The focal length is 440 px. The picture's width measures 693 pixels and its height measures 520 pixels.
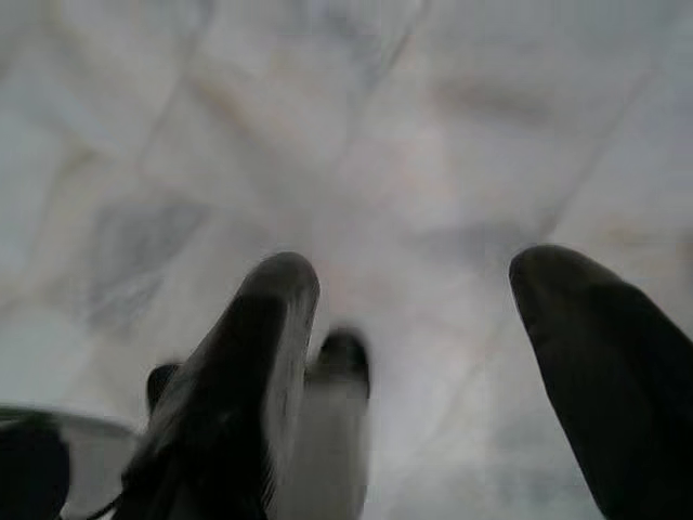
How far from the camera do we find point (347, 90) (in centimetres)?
63.2

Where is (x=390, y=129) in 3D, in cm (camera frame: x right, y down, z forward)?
(6.3, -17.6, 62.4)

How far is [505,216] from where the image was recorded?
0.606m

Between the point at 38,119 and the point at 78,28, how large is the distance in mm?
184

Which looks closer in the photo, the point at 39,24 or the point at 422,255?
the point at 422,255

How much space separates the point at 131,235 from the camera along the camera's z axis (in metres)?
0.666

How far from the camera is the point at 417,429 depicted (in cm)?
61.0

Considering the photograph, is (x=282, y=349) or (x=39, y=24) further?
(x=39, y=24)

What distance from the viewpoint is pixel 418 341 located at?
61.3 cm

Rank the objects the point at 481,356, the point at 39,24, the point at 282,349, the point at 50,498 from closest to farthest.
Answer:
the point at 282,349 < the point at 50,498 < the point at 481,356 < the point at 39,24

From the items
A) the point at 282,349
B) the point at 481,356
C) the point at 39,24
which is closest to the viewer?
the point at 282,349

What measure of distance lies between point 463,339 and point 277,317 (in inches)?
22.66

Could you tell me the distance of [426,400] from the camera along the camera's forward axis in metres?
0.610

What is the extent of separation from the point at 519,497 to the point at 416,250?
0.368 meters

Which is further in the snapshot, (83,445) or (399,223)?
(399,223)

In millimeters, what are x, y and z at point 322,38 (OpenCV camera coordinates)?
(-36, -313, 637)

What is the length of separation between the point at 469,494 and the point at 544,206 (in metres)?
0.413

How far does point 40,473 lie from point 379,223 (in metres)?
0.456

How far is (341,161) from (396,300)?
213 millimetres

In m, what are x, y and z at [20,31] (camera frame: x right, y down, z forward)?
(-0.633, -0.428, 0.848)

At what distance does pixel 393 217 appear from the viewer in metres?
0.621

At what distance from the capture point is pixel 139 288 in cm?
65.8

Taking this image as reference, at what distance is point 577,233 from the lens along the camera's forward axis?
0.599 meters
